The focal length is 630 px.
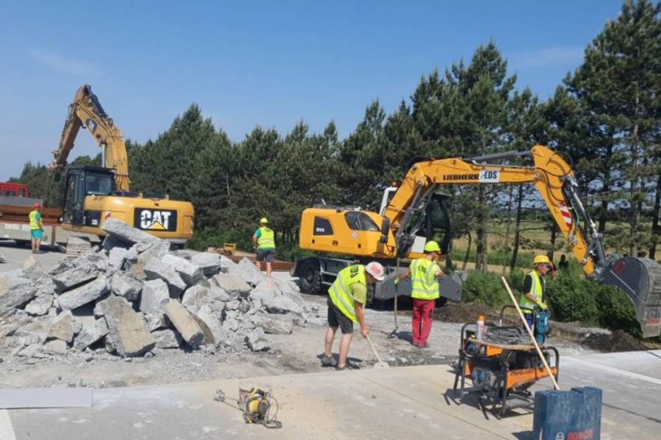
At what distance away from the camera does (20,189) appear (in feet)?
99.2

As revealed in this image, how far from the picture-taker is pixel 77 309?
9.35 metres

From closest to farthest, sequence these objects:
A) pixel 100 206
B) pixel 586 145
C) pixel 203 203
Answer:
pixel 100 206 → pixel 586 145 → pixel 203 203

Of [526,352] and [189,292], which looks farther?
[189,292]

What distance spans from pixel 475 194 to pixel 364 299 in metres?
15.4

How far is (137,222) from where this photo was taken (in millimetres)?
17953

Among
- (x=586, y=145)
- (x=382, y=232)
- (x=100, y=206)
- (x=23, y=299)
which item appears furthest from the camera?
(x=586, y=145)

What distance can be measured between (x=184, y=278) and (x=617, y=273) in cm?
737

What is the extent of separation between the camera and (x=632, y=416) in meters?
7.11

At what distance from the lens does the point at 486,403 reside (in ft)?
23.3

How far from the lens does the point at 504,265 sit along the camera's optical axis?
2430 centimetres

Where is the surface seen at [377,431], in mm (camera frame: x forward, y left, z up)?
(5988, -444, -2004)

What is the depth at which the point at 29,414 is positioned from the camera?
226 inches

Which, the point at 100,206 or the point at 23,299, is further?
the point at 100,206

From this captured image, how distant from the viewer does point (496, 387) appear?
6.57 meters

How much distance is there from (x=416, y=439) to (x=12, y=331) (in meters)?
5.95

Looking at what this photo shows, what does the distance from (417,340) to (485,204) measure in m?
12.9

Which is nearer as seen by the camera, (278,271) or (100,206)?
(100,206)

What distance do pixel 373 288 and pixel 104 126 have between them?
12038 mm

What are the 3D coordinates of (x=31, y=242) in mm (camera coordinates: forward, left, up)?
(24422, 11554, -858)

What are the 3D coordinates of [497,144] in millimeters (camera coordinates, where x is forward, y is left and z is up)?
(22875, -6033, 2744)

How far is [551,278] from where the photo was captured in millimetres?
15508

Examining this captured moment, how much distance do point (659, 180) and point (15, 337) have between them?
20979mm
